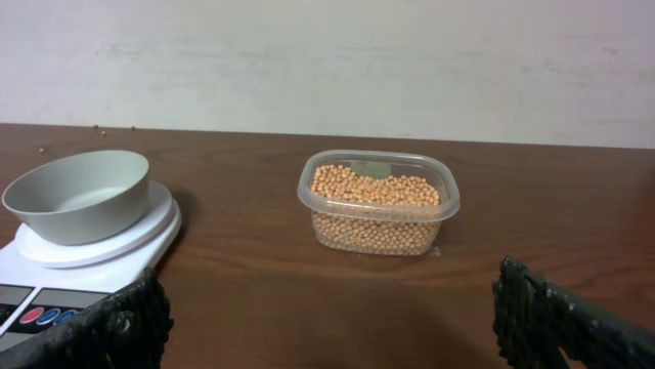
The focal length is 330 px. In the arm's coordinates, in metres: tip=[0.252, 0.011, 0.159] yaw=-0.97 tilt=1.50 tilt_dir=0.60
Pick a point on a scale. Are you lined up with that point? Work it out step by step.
Scale: at (57, 277)
Where the gripper would land if it went straight down: below the image
Error right in the image ≈ -0.236 m
Error up in the image ≈ 0.146 m
Image right, in the arm's axes = (cos(yaw), sin(yaw)) = (cos(-0.97), sin(-0.97)) = (0.565, -0.825)
Image up, in the arm's axes = (-sin(yaw), cos(yaw)) = (0.825, 0.565)
Move = error right * image right + error up * image up = -0.236 * (0.565, -0.825) + 0.146 * (0.825, 0.565) = (-0.013, 0.277) m
New position = tip + move = (0.252, 0.011) + (-0.013, 0.277) = (0.239, 0.288) m
Length of the move = sqrt((-0.013)^2 + 0.277^2) = 0.277 m
Lined up (within 0.02 m)? 0.277 >= 0.02, so no
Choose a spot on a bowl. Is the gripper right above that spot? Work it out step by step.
Bowl: at (57, 203)
Where the gripper would land if it went straight down: below the image
Error right in the image ≈ -0.280 m
Error up in the image ≈ 0.222 m
Image right, in the arm's axes = (cos(yaw), sin(yaw)) = (cos(-0.97), sin(-0.97)) = (0.565, -0.825)
Image up, in the arm's axes = (-sin(yaw), cos(yaw)) = (0.825, 0.565)
Move = error right * image right + error up * image up = -0.280 * (0.565, -0.825) + 0.222 * (0.825, 0.565) = (0.025, 0.356) m
New position = tip + move = (0.252, 0.011) + (0.025, 0.356) = (0.277, 0.367) m
Length of the move = sqrt(0.025^2 + 0.356^2) = 0.357 m
Lined up (within 0.02 m)? 0.357 >= 0.02, so no
